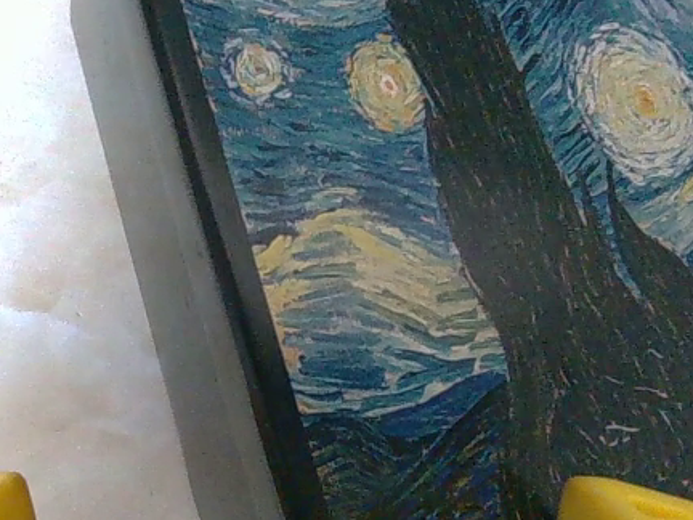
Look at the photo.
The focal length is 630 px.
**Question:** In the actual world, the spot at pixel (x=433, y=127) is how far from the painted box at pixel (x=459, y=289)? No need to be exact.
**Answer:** 3cm

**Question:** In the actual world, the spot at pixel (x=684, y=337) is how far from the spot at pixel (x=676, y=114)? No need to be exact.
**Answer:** 4cm

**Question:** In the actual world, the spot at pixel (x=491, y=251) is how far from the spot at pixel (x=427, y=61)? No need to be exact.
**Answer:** 3cm

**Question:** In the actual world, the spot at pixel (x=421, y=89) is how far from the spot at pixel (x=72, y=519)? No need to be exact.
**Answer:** 12cm

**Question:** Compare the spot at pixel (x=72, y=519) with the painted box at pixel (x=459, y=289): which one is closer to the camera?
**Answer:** the painted box at pixel (x=459, y=289)

